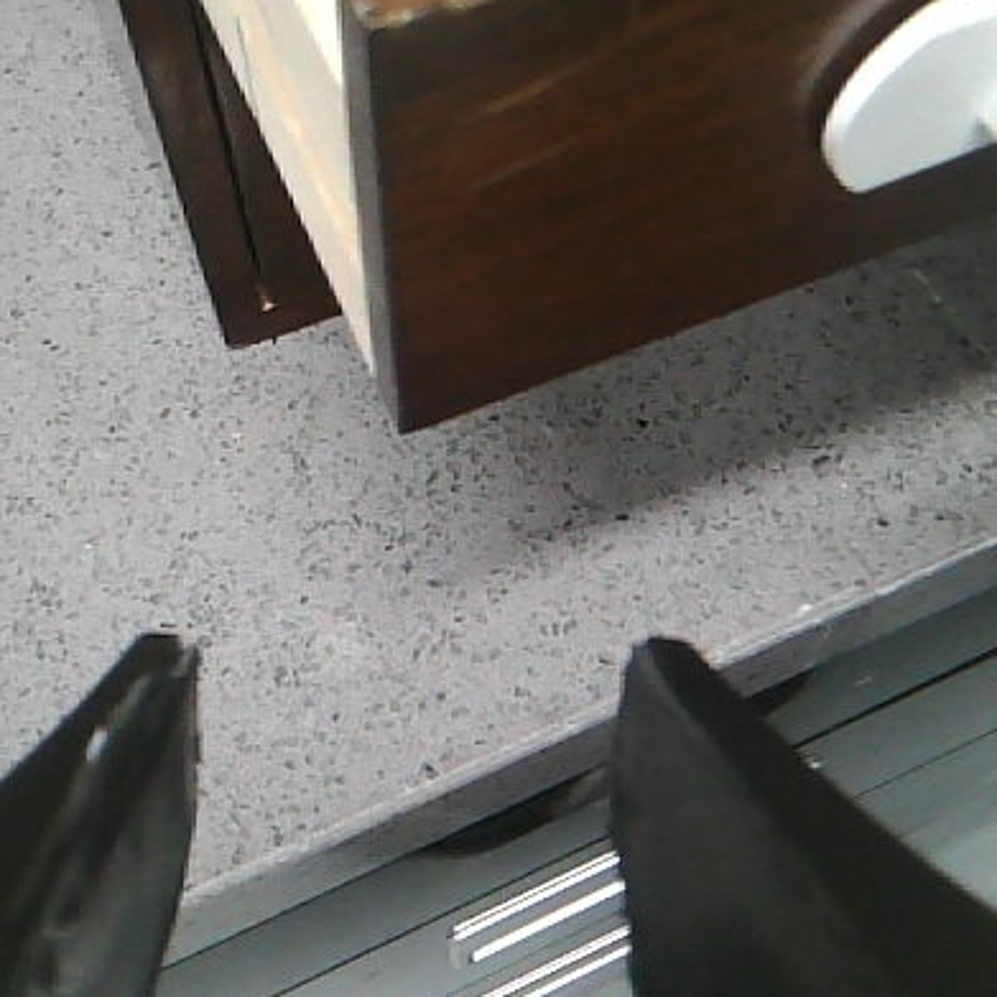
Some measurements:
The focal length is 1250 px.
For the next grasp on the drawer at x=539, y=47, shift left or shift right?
Right
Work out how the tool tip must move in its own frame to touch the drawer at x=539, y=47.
Right by 1.3 cm, up by 5.8 cm and forward by 2.4 cm
